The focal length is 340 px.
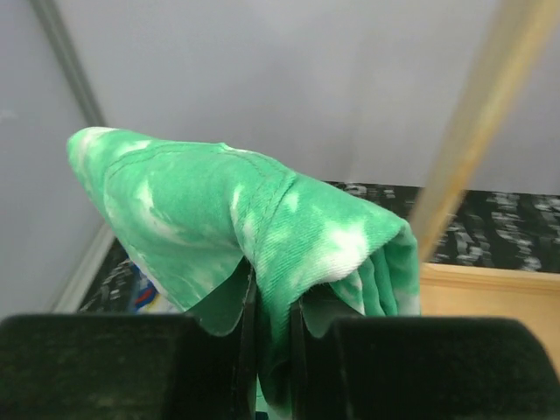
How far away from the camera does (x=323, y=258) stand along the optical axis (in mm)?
89

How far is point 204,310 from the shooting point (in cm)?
8.1

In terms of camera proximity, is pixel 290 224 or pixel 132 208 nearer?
pixel 290 224

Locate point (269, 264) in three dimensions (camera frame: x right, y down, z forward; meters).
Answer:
(-0.003, 0.014, 0.091)

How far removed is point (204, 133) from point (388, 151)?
1.343ft

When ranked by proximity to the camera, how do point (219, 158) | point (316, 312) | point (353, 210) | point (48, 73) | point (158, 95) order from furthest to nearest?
point (158, 95) → point (48, 73) → point (219, 158) → point (353, 210) → point (316, 312)

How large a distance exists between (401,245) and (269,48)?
0.587 m

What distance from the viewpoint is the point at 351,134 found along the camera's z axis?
28.58 inches

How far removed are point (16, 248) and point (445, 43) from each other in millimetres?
808

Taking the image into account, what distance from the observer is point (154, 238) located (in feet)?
0.419

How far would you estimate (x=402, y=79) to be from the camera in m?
0.628

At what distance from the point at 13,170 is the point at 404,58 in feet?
2.258

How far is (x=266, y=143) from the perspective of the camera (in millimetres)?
762

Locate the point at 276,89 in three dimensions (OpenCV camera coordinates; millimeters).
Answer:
(-10, -242, 666)

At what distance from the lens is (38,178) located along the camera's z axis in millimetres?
603

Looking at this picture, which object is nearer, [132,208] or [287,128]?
[132,208]

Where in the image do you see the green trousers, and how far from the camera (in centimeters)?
(219, 201), 11.1 centimeters

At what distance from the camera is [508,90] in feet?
0.773
